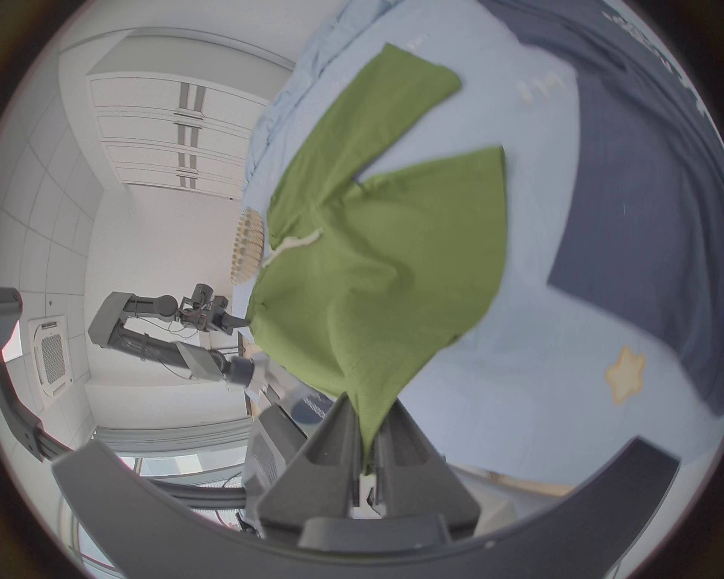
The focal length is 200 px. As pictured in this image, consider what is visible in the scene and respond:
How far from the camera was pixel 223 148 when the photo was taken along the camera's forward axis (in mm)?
1253

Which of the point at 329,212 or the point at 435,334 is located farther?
the point at 329,212

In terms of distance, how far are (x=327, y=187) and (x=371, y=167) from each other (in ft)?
0.236

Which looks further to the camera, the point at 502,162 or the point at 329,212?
the point at 329,212

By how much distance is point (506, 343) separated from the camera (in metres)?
0.124

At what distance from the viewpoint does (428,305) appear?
0.156 meters

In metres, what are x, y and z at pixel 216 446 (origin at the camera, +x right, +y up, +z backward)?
(-2.249, -2.430, -2.072)

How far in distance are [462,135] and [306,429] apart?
397mm

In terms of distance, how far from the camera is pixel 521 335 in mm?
117

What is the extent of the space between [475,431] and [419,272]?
0.498 ft

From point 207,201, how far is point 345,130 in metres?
2.984

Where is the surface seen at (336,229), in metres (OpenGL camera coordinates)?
(-0.031, 0.077, -0.241)

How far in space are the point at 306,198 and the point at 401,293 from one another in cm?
26.7

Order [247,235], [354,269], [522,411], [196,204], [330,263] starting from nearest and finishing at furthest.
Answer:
1. [522,411]
2. [354,269]
3. [330,263]
4. [247,235]
5. [196,204]

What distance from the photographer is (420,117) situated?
17.9cm

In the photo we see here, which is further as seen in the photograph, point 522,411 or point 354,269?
point 354,269

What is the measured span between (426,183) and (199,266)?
11.134ft

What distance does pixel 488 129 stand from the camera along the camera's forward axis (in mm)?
127

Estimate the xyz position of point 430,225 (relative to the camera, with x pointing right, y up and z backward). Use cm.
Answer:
(6.2, 5.8, -16.4)

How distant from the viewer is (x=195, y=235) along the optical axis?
2206 millimetres

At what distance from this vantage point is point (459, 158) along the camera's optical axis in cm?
14.2

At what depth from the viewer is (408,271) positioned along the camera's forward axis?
0.177m

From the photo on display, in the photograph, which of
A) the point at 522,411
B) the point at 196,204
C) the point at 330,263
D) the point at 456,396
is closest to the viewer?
the point at 522,411
